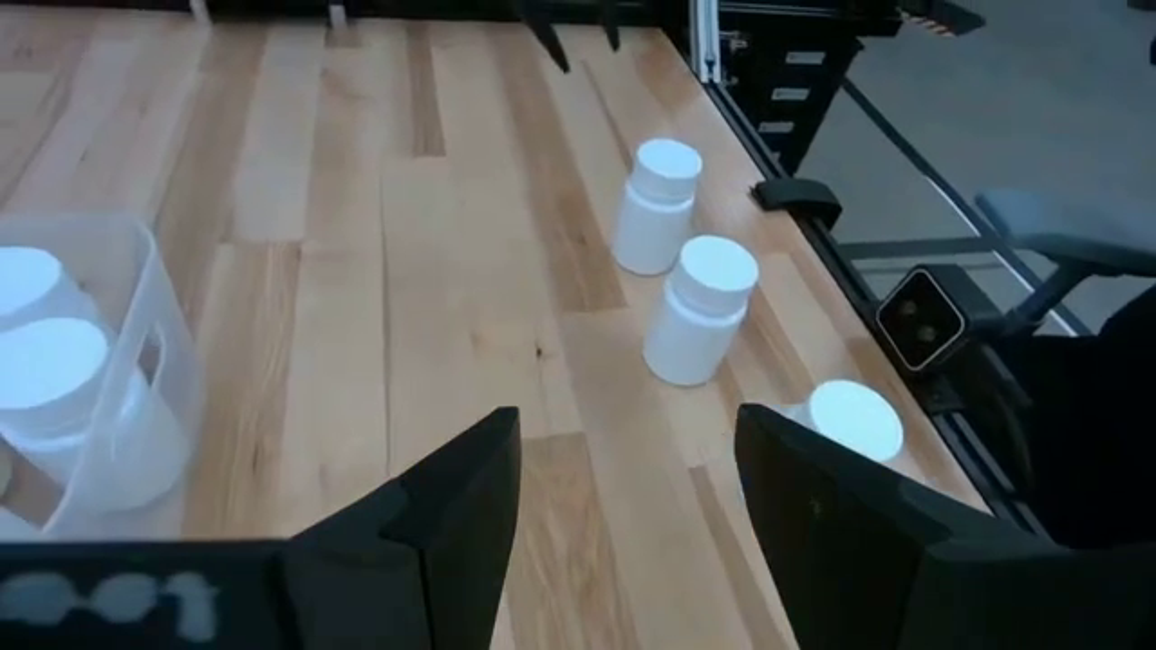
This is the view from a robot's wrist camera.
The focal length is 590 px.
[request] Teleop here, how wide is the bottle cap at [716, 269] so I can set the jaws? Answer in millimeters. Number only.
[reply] 34
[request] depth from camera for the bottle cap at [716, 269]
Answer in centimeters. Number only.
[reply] 25.8
